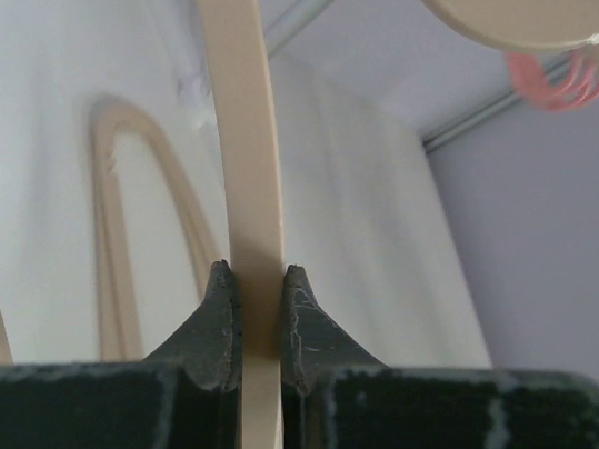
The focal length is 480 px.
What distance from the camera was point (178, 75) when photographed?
538 millimetres

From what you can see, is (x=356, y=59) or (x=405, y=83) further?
(x=405, y=83)

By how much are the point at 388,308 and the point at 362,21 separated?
16.24 inches

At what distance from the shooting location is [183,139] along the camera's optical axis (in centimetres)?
51.6

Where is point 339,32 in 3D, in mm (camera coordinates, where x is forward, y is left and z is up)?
(709, -58, 284)

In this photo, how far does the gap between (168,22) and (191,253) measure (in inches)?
11.28

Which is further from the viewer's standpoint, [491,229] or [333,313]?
[491,229]

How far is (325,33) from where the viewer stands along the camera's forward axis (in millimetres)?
703

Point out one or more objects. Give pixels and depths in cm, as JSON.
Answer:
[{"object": "bar", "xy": [251, 173], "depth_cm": 12.6}]

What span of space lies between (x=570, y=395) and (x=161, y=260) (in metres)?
0.423

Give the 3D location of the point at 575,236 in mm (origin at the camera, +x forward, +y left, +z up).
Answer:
(799, -446, -19)

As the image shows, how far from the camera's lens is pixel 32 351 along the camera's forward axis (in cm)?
32.3

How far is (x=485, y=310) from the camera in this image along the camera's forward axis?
0.871 meters

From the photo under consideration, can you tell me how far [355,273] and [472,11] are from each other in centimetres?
53.4

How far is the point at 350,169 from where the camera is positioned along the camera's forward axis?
74.9 centimetres

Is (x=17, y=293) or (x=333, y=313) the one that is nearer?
(x=17, y=293)

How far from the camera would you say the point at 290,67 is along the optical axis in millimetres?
745

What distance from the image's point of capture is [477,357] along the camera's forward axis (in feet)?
2.582
